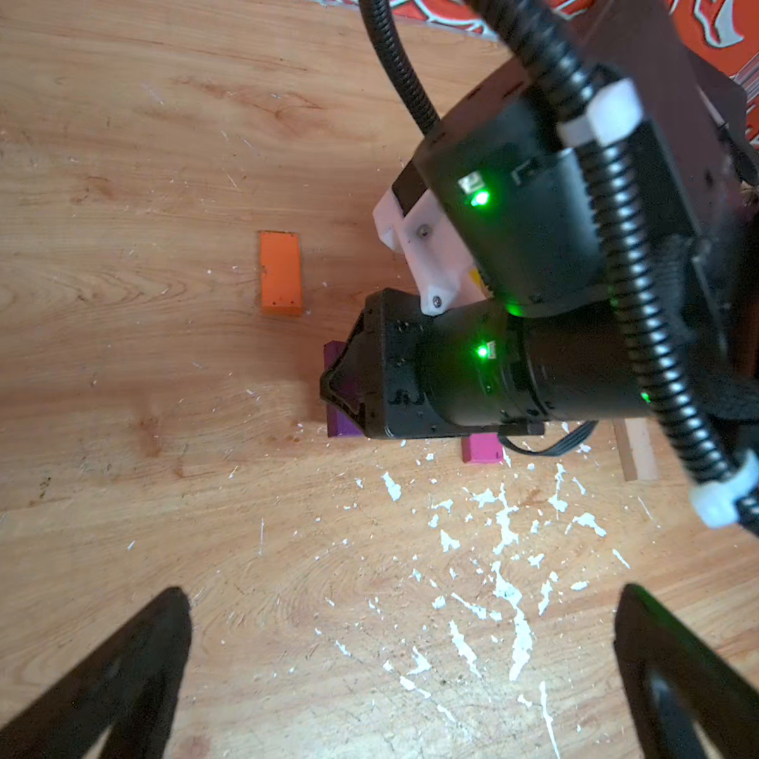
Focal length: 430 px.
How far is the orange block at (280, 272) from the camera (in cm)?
34.5
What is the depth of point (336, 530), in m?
0.290
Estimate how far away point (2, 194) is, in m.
0.296
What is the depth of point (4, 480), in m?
0.245
